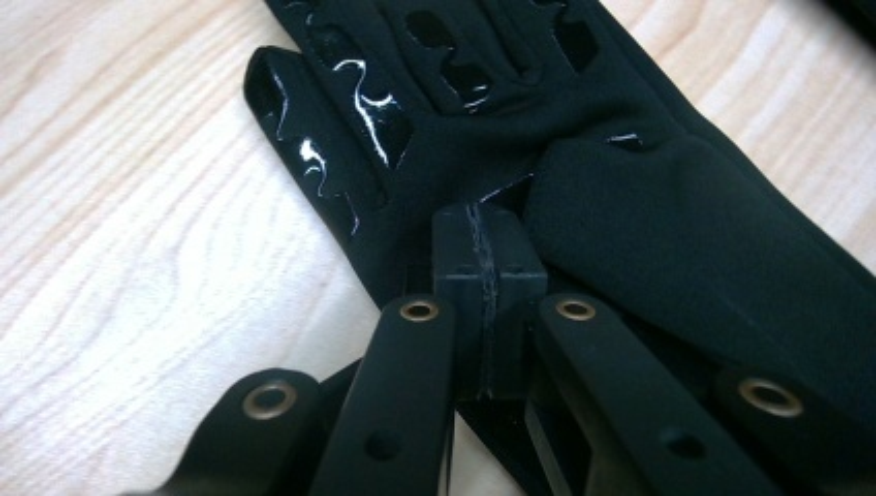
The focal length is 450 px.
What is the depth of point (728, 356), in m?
0.10
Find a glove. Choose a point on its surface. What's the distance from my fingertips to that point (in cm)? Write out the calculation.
Where the fingertips would meet: pixel (478, 256), depth ≈ 11.2 cm
Glove: pixel (443, 102), depth ≈ 11.6 cm
Forward = object depth − fingertip depth = 11.6 − 11.2 = 0.4 cm
Right of the fingertips ≈ -0.9 cm
Down from the fingertips ≈ -4.0 cm
Total distance = √(forward² + right² + down²) = √(0.4² + (-0.9)² + (-4.0)²) = 4.1 cm
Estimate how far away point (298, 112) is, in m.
0.11
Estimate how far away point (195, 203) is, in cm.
11.7
